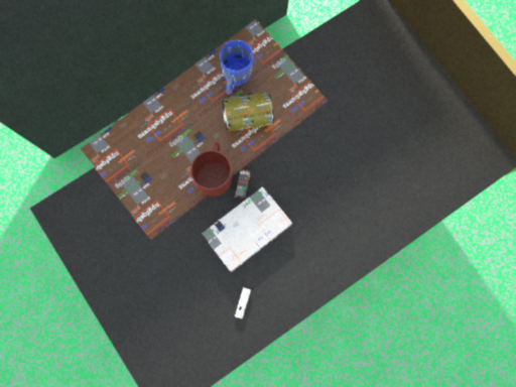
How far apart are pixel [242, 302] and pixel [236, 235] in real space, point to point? 5.7 inches
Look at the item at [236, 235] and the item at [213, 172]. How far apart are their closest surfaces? 1.8 inches
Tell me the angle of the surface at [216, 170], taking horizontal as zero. 0 degrees
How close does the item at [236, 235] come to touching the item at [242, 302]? 1.7 inches
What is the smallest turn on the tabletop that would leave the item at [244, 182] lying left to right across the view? 79 degrees
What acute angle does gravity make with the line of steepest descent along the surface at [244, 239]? 90 degrees
